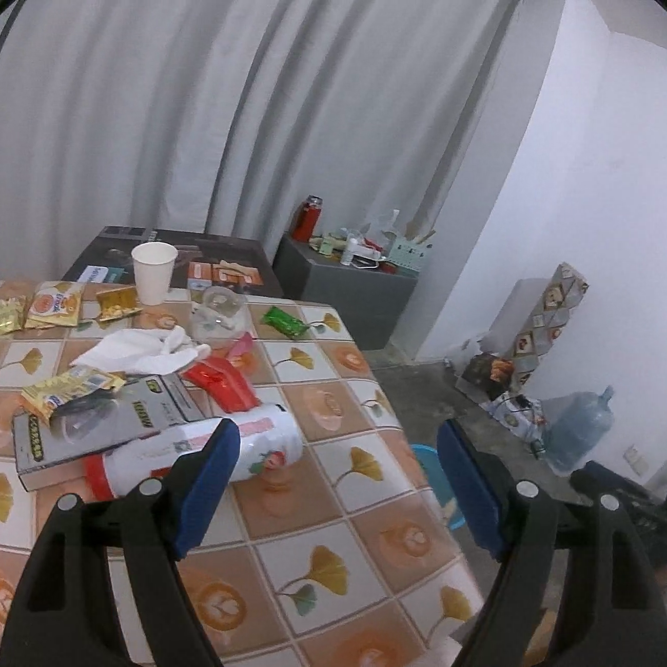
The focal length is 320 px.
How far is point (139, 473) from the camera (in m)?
0.207
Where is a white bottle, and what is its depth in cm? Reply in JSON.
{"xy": [263, 442], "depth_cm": 27.3}
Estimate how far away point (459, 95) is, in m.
1.115
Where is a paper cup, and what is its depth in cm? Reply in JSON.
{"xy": [154, 272], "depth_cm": 41.4}
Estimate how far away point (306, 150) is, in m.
1.010
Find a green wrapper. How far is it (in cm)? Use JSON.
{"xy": [286, 321], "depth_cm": 52.1}
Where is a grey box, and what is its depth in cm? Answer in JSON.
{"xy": [104, 426], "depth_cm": 24.1}
